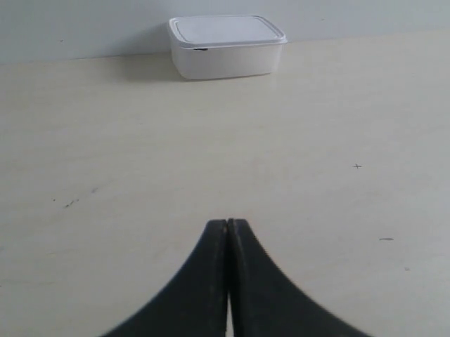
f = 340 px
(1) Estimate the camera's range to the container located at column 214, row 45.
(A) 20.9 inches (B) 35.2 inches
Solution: (A)
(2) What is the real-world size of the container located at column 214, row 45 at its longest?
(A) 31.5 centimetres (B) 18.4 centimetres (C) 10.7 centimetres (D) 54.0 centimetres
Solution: (B)
